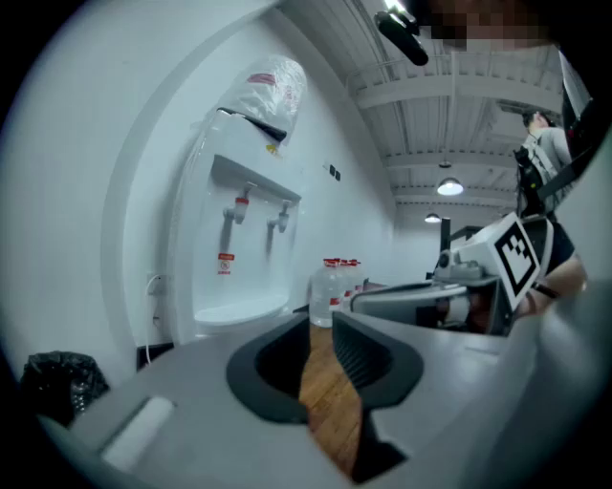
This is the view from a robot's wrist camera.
Query: Give the depth of pixel column 320, row 286 relative to the camera.
Result: Pixel column 320, row 286 has a depth from the camera of 3.3 feet.
Query: Distance of pixel column 206, row 130 from the lens?
Result: The image puts pixel column 206, row 130 at a depth of 0.6 feet.
Query: I'd like the distance from the camera to the dispenser at column 239, row 247. If something is missing from the image, reply not visible.
Result: The dispenser at column 239, row 247 lies at roughly 0.9 feet from the camera.
